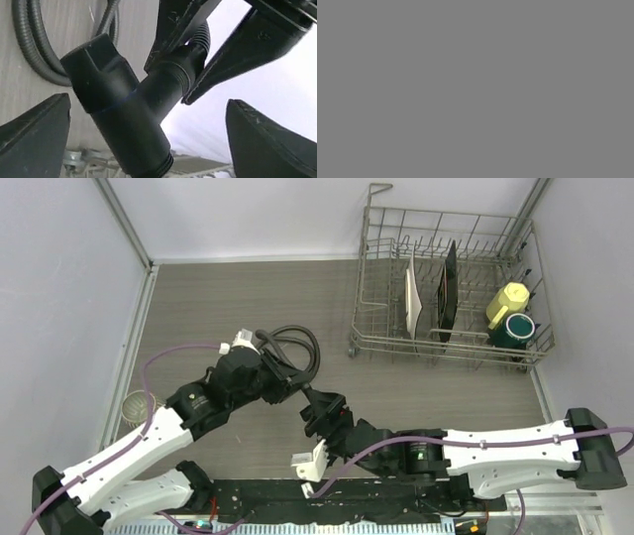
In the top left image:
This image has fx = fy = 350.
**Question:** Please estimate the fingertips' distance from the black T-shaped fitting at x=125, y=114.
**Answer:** 1.6cm.

